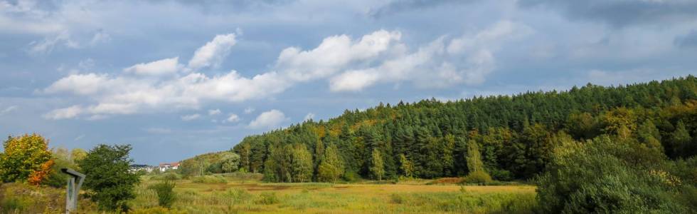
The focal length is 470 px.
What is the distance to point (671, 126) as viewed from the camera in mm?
66625

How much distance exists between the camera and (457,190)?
54.2m

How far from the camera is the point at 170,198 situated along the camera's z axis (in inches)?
1201

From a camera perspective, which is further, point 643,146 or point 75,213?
point 643,146

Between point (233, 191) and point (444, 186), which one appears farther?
point (444, 186)

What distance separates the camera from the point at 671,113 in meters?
67.5

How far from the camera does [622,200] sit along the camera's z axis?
16062 mm

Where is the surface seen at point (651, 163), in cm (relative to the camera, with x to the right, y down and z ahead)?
(1390, 260, 2148)

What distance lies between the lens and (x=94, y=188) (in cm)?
2753

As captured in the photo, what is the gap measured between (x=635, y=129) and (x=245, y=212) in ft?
211

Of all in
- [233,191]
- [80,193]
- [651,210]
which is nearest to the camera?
[651,210]

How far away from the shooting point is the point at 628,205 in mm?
15750

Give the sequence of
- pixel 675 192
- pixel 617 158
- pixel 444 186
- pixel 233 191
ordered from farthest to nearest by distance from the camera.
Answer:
pixel 444 186, pixel 233 191, pixel 617 158, pixel 675 192

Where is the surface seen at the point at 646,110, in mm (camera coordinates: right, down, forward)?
(47867, 513, 75062)

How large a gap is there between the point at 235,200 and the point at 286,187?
31.1 metres

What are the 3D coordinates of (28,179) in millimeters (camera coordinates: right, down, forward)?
(-25175, 5685, 36844)

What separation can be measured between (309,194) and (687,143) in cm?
4787

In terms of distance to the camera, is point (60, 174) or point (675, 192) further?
point (60, 174)

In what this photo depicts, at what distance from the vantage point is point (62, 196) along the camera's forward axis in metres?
32.3

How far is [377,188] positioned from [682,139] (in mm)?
39713

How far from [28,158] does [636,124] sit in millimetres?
78401

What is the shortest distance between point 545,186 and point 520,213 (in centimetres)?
338

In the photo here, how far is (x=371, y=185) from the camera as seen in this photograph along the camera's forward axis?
79.6 metres
